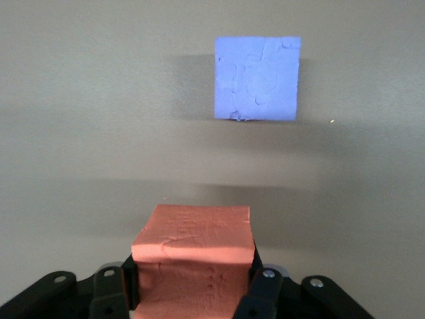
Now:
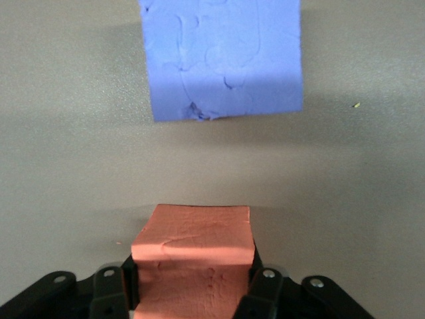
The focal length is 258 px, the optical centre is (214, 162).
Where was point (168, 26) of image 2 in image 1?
[229, 69]
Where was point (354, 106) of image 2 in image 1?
[330, 121]
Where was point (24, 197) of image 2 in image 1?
[104, 161]
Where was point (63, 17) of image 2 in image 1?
[151, 47]
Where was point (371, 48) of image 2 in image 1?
[343, 86]
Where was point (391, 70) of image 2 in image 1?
[354, 101]
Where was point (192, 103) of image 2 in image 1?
[236, 110]
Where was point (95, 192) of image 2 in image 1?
[154, 161]
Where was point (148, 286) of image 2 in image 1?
moved
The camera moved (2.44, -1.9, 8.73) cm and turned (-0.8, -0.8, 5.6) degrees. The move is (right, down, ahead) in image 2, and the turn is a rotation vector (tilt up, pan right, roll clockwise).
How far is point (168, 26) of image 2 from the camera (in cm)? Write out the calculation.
Same point in image 1: (229, 69)
Lens distortion: small
Without the rotation = (229, 69) rotated by (0.8, 0.8, -5.6) degrees = (223, 64)
Parallax in x = 223 − 168 = 55 px
Pixels from centre = 223 − 214 = 9 px
Depth = (focal length × move right − pixels from centre × move ahead) ÷ parallax = (258 × 2.44 − 9 × 8.73) ÷ 55 = (629.52 − 78.57) ÷ 55 = 550.95 ÷ 55 = 10.0 cm
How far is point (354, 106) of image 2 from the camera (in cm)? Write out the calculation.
Same point in image 1: (330, 121)
Lens distortion: small
Without the rotation = (330, 121) rotated by (0.8, 0.8, -5.6) degrees = (330, 106)
Parallax in x = 330 − 354 = -24 px
Pixels from centre = 330 − 214 = 116 px
Depth = (focal length × move right − pixels from centre × move ahead) ÷ parallax = (258 × 2.44 − 116 × 8.73) ÷ (-24) = (629.52 − 1012.68) ÷ (-24) = -383.16 ÷ (-24) = 16.0 cm
